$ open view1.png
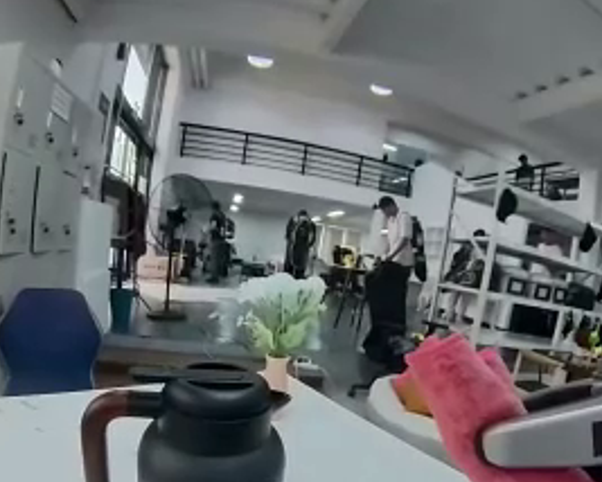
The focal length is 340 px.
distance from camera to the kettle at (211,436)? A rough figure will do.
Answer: 0.2 m
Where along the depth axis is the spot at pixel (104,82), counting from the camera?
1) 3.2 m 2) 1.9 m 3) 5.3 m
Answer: 1
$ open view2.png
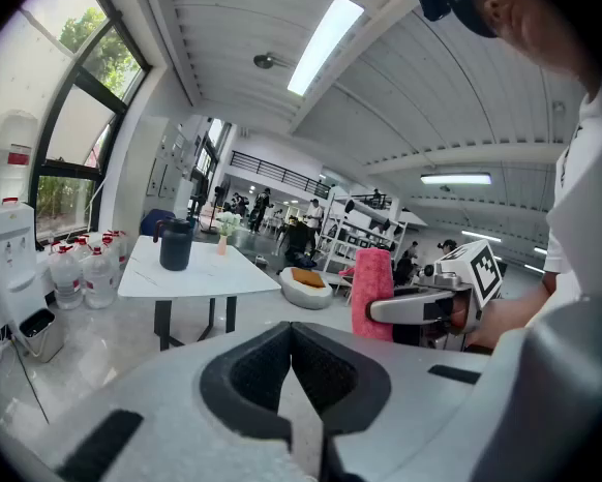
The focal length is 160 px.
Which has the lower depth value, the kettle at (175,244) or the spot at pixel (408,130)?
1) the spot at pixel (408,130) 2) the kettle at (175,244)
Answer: 2
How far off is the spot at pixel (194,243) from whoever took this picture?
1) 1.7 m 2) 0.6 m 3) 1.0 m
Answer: 3
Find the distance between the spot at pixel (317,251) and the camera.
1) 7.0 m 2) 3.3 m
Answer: 2
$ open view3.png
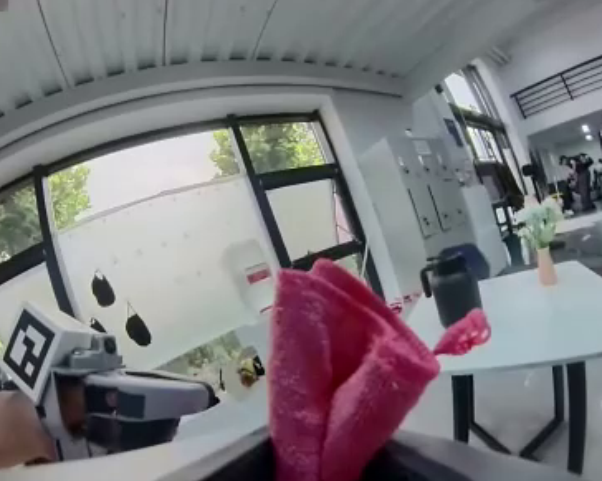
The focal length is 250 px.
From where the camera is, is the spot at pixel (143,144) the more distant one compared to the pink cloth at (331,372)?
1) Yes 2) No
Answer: 1
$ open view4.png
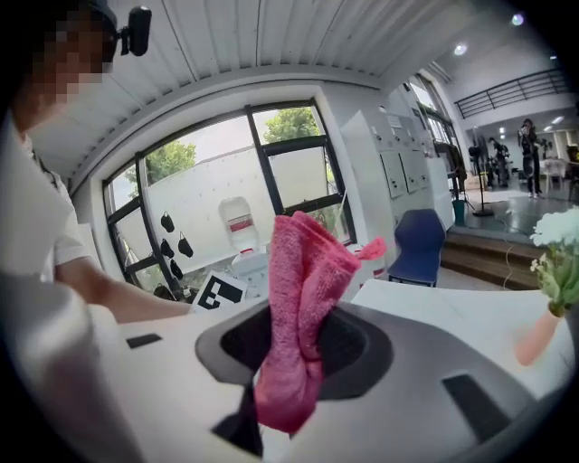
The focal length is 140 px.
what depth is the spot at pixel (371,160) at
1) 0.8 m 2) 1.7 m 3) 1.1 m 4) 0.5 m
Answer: 3
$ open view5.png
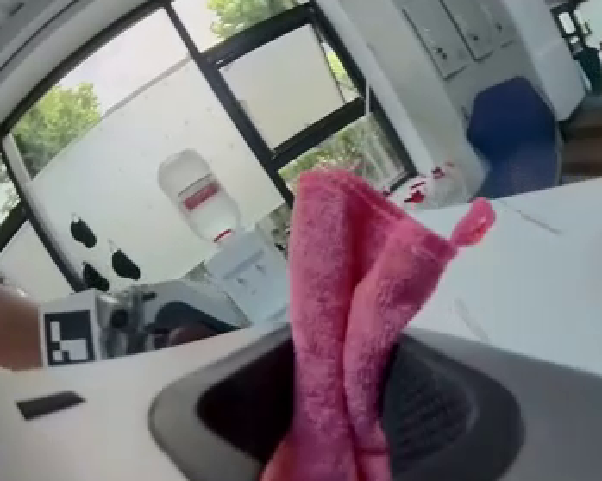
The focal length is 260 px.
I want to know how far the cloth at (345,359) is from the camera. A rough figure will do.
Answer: 0.1 m
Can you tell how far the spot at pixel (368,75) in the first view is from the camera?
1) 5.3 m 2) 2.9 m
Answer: 2
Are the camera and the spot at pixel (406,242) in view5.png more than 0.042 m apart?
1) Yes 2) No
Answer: 1
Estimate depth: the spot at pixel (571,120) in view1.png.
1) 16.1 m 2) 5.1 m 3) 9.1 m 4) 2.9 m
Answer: 4
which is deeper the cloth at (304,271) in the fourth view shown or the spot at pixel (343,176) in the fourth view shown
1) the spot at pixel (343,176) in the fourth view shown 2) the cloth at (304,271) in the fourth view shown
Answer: 1
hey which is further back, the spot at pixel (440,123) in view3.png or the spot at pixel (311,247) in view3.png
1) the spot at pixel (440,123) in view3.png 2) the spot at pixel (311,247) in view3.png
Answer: 1
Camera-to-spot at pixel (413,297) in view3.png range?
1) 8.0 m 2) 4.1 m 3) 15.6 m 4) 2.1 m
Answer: 4
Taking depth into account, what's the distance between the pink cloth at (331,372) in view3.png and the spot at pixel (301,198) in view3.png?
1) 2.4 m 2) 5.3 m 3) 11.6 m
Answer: 1
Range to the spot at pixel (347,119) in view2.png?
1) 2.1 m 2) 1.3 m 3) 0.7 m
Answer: 1
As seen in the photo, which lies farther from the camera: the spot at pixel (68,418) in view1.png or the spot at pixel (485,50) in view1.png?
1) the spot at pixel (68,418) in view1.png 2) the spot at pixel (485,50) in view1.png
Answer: 2
